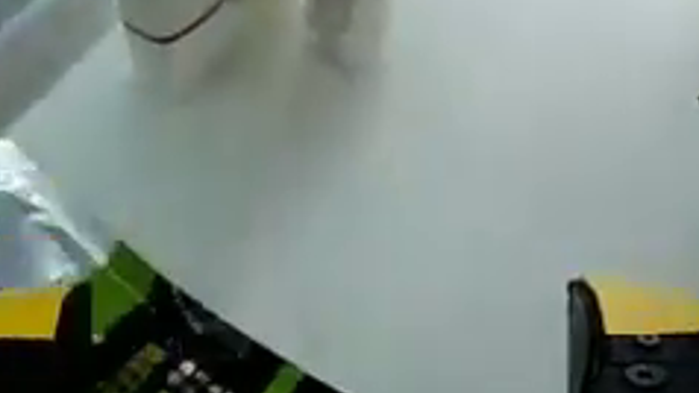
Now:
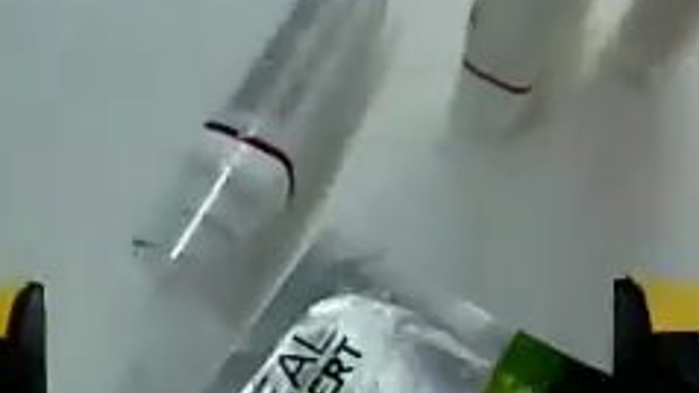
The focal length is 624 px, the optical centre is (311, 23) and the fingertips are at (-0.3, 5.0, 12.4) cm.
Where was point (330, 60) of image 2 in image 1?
[31, 13]
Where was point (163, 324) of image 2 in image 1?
out of view
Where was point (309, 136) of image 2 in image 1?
out of view
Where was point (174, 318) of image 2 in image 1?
out of view
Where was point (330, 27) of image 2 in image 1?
out of view
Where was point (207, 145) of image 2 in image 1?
out of view
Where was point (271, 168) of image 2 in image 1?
out of view
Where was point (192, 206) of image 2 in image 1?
out of view
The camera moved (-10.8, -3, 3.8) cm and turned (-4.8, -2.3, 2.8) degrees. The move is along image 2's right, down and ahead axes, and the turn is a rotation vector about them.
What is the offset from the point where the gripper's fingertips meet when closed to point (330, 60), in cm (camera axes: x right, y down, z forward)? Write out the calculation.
Match in image 1: (31, 13)
Lens distortion: too large to triangulate
Estimated depth ≈ 19.1 cm
Right of the camera = (x - centre x) · depth / focal length = (330 - 311) · 19.1 / 624 = 0.6 cm
Down from the camera = (y - centre y) · depth / focal length = (60 - 23) · 19.1 / 624 = 1.1 cm
Offset = (right, down, depth) - fingertips = (0.6, 1.1, 19.1) - (-0.3, 5.0, 12.4) = (0.9, -3.9, 6.7) cm
Between the fingers? no
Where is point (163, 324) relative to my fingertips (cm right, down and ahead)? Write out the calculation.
Match in image 1: out of view, so can't triangulate
Estimated depth ≈ 15.6 cm
Right of the camera ≈ -4.1 cm
Down from the camera ≈ 8.4 cm
Offset = (right, down, depth) - fingertips = (-4.1, 8.4, 15.6) - (-0.3, 5.0, 12.4) = (-3.8, 3.4, 3.2) cm
Between the fingers? no
